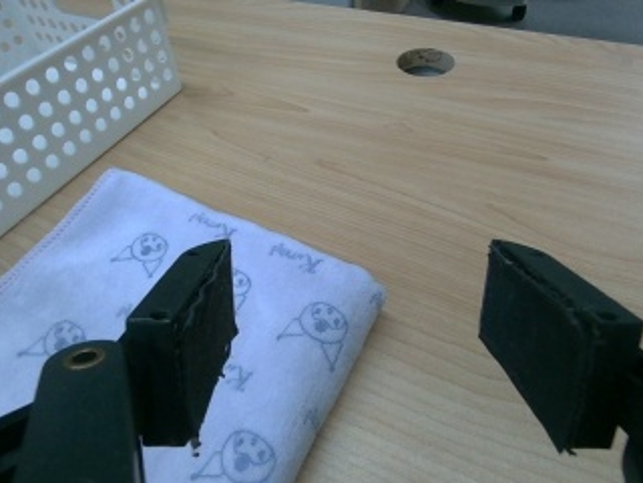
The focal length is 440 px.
| 3D dist pixel (523, 341) to pixel (386, 387) | 123 millimetres. |
| pixel (1, 27) range from camera | 407 millimetres. |
| pixel (523, 341) depth (from camera) | 83 millimetres. |
